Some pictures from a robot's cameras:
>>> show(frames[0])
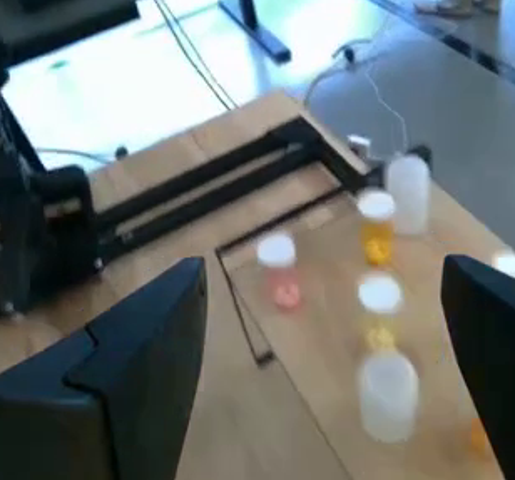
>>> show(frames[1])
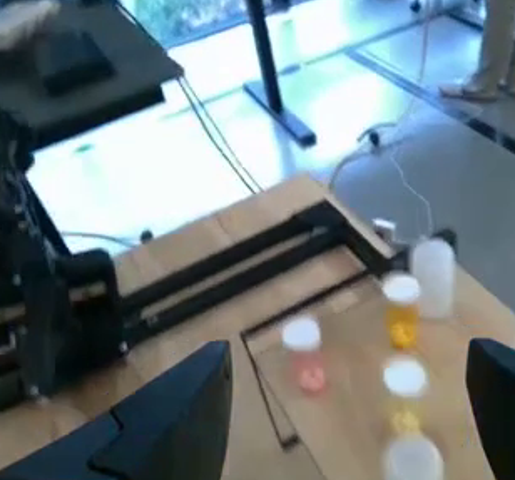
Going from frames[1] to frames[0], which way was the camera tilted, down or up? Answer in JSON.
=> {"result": "down"}
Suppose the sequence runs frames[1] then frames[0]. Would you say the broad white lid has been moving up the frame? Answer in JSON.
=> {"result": "yes"}
